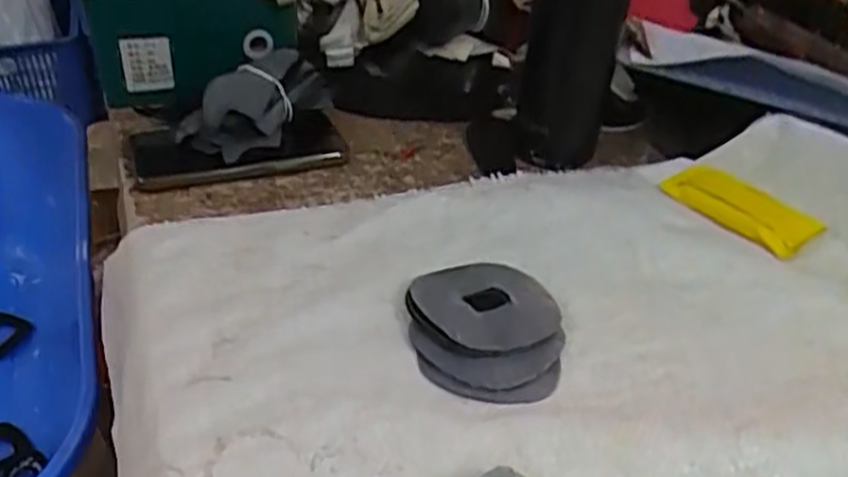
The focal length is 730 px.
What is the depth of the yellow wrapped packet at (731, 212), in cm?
50.6
